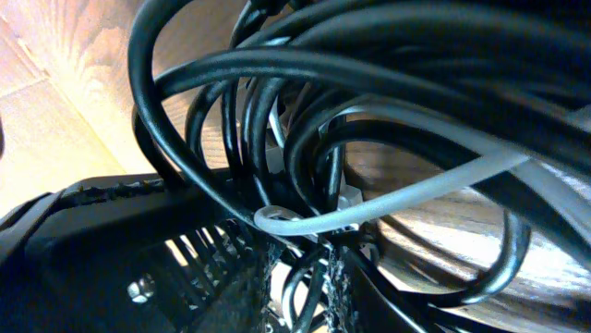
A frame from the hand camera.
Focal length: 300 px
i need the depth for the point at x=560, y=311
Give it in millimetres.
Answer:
71 millimetres
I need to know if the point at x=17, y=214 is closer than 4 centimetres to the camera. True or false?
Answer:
false
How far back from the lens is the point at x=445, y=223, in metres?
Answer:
0.081 metres
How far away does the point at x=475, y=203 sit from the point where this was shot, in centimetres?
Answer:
7.0 centimetres
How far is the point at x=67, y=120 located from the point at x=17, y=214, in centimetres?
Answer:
72.9 centimetres
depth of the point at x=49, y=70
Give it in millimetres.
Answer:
631 millimetres
